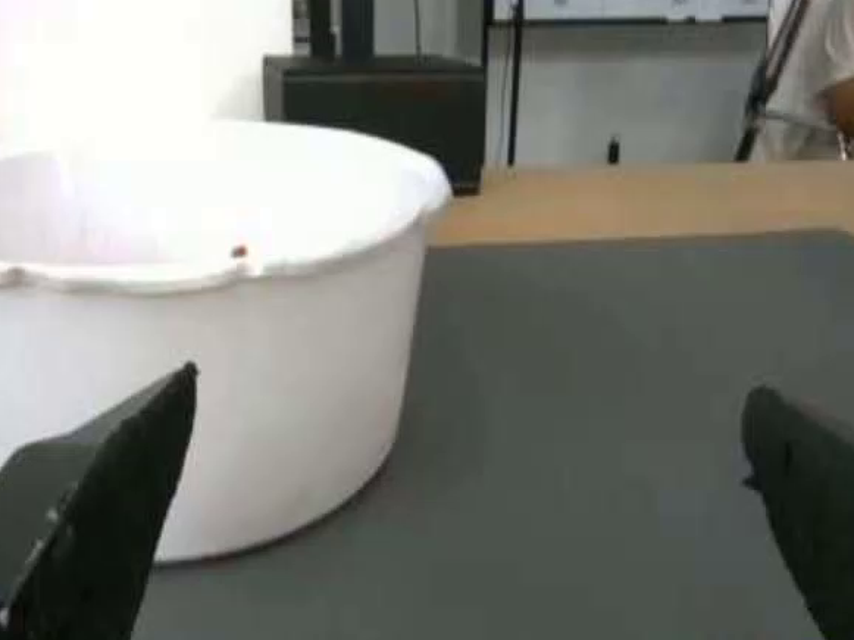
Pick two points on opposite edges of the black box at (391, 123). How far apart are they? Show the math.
True size ≈ 20.8 cm
Endpoints: (274, 121), (484, 125)
Size in pixels = √((484 - 274)² + (125 - 121)²) = 210 px
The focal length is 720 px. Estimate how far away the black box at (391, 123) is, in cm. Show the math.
Distance from the camera = focal length × true size / size in pixels = 720 × 20.8 / 210 = 71.3 cm
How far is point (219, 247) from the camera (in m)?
0.415
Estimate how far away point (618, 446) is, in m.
0.353
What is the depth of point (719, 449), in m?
0.351
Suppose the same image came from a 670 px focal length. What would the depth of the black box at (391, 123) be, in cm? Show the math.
Distance from the camera = focal length × true size / size in pixels = 670 × 20.8 / 210 = 66.4 cm
